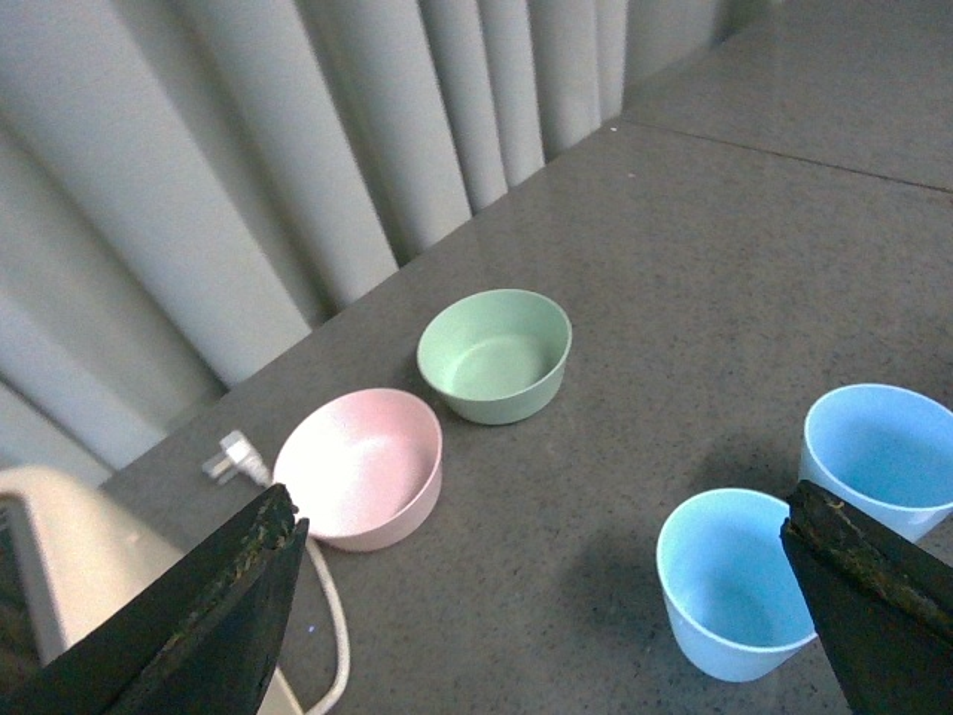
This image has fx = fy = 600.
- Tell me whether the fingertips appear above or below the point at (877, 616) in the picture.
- above
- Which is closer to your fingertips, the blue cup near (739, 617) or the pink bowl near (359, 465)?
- the blue cup
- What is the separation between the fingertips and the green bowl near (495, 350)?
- 15.7 inches
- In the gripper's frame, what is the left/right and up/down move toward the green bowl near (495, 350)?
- right by 0.3 inches, down by 6.7 inches
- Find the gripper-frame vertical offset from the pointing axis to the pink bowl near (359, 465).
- down by 8.5 inches
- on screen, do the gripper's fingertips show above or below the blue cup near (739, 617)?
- above
